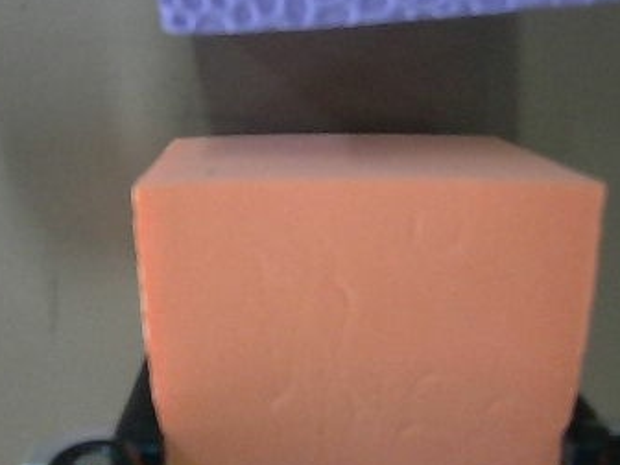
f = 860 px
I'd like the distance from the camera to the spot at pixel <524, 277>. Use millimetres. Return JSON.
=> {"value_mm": 118}
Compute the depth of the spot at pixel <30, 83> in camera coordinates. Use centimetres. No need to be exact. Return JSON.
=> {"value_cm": 16}
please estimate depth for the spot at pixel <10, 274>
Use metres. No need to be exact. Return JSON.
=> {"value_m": 0.18}
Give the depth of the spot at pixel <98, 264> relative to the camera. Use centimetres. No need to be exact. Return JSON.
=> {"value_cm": 18}
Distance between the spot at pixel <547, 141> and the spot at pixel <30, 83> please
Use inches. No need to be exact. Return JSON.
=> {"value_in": 4}
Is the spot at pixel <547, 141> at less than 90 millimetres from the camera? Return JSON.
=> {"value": false}
